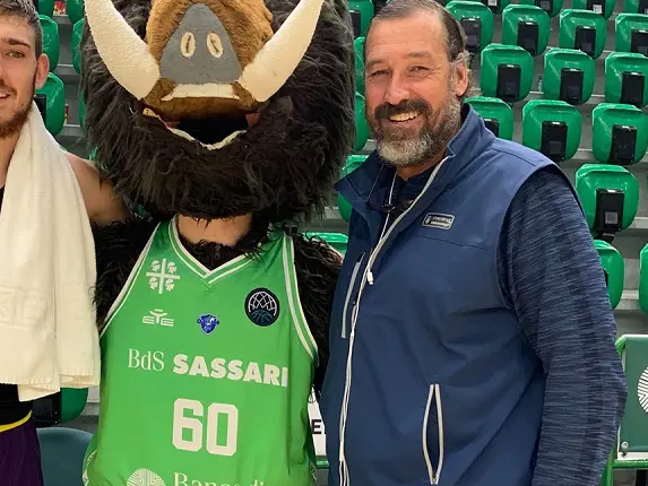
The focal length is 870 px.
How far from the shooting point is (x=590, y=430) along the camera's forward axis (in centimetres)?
137

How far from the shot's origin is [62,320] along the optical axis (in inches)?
60.6

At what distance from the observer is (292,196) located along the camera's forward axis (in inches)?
64.3

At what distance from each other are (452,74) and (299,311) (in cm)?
50

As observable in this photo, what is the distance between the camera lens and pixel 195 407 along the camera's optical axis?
61.4 inches

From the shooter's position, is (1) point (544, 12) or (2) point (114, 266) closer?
(2) point (114, 266)

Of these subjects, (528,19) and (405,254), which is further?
(528,19)

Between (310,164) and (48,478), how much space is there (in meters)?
1.45

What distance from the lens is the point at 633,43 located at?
23.7 ft

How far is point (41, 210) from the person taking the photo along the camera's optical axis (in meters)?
1.55

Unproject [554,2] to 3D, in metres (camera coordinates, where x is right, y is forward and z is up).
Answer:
(1.94, 7.72, 2.03)

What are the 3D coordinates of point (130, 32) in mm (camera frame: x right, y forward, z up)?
(-318, 1422, 347)

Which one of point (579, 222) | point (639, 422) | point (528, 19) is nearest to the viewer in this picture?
point (579, 222)

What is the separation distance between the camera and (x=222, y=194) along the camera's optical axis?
153cm

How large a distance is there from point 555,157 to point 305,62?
14.4 ft

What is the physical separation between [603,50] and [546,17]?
702 mm

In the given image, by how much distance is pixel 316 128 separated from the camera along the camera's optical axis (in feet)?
5.29

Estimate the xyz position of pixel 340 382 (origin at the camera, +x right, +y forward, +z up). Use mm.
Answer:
(29, 1499, -241)

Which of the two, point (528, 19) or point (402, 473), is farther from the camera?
point (528, 19)

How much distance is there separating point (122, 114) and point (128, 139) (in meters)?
0.05

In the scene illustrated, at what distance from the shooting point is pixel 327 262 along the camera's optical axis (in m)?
1.73

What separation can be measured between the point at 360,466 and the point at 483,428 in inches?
8.3

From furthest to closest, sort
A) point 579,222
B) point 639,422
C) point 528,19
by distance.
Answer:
point 528,19
point 639,422
point 579,222
